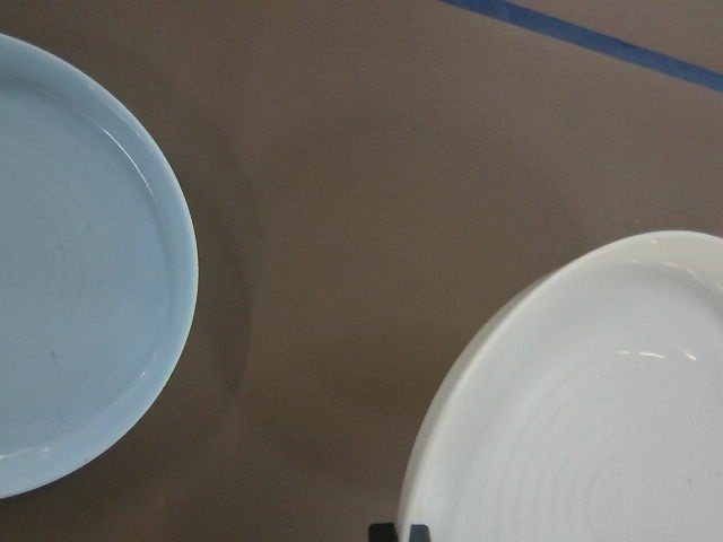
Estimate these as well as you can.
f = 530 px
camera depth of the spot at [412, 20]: 24.2 centimeters
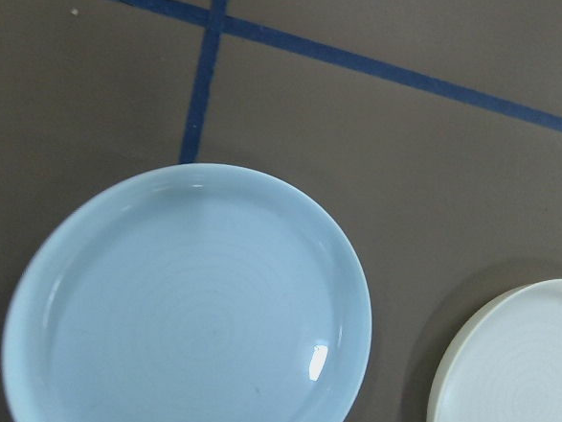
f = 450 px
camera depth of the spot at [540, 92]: 30.0 centimeters
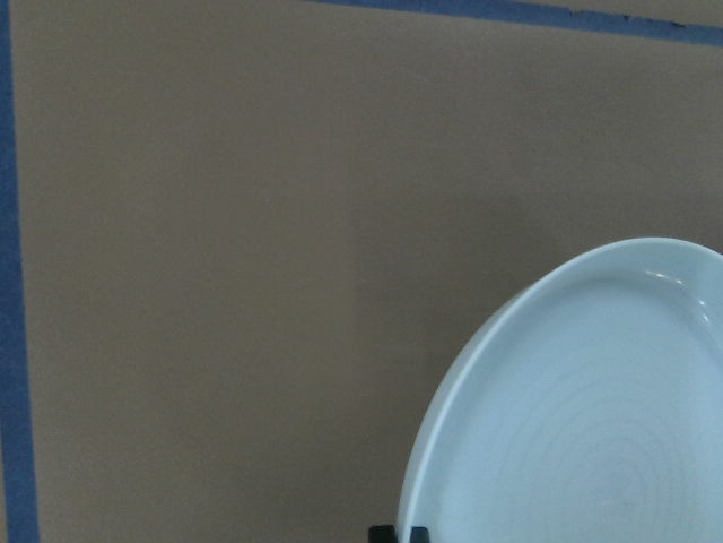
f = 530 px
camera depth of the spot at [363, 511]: 22.1 centimeters
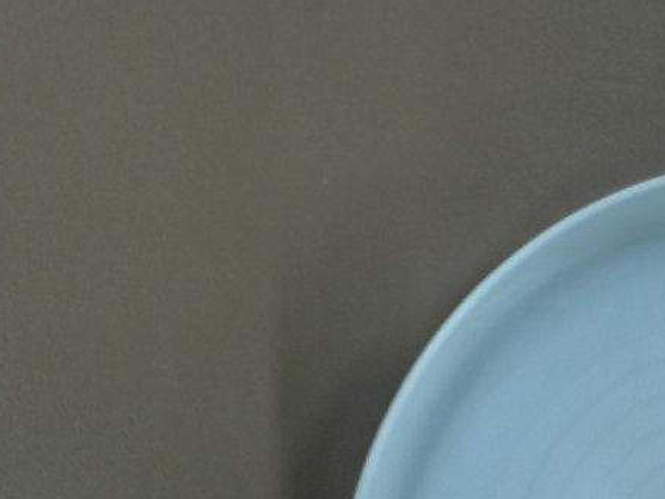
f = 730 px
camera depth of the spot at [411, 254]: 16.4 centimeters
